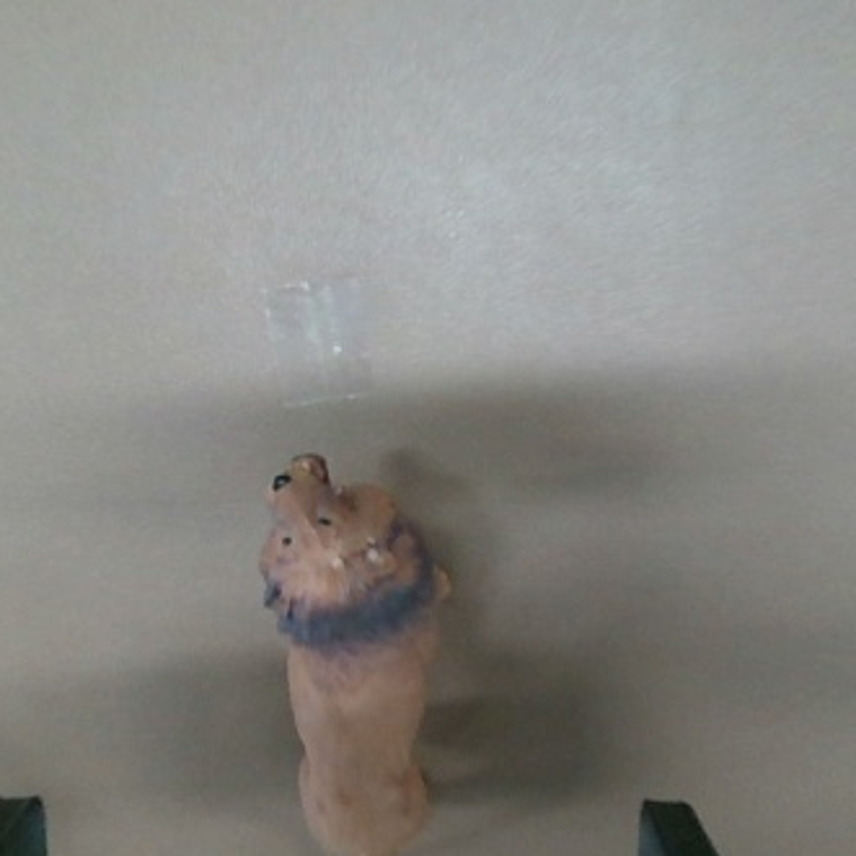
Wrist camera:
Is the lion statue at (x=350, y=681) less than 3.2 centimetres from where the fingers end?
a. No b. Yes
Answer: a. No
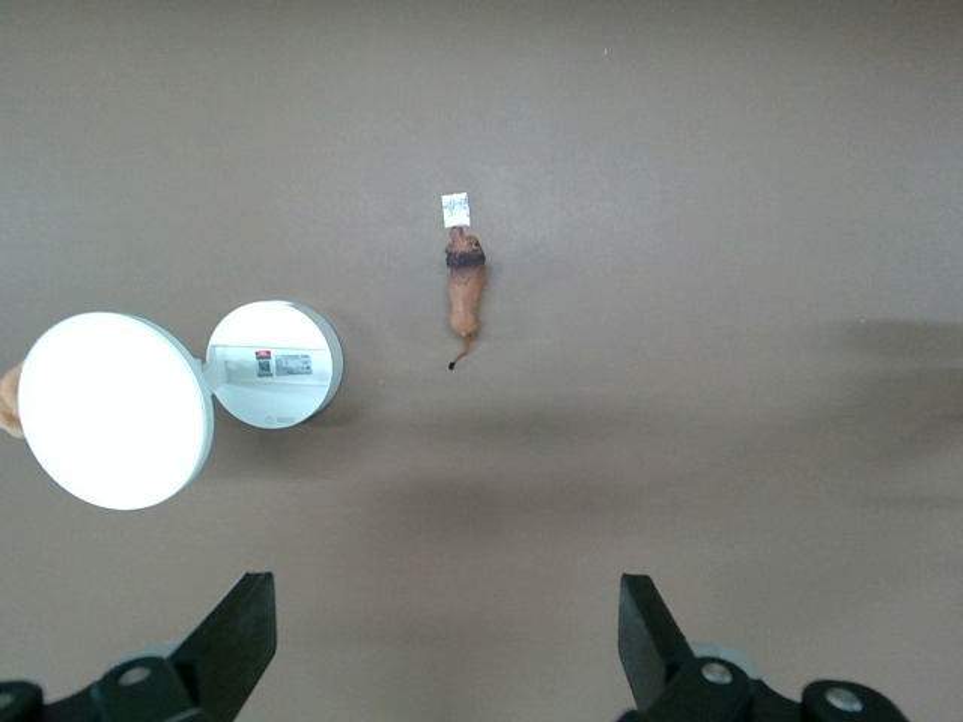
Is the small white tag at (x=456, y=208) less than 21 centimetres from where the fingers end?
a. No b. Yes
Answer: a. No
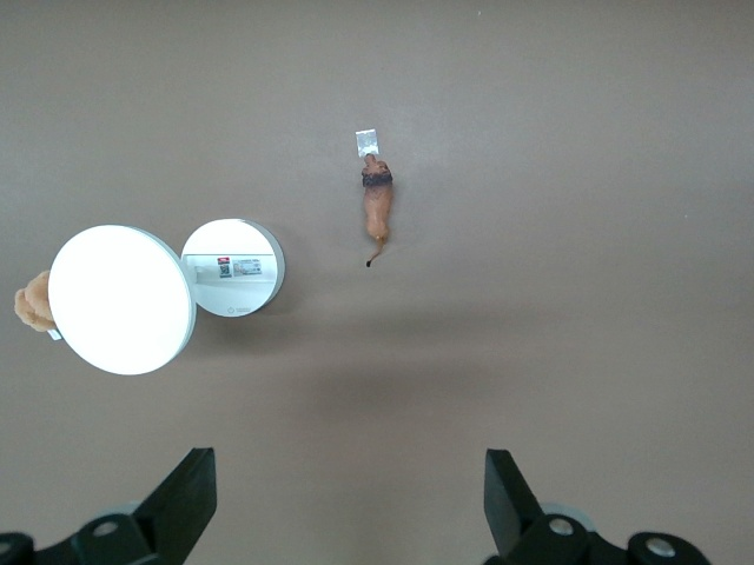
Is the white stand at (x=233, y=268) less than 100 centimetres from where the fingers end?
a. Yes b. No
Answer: a. Yes
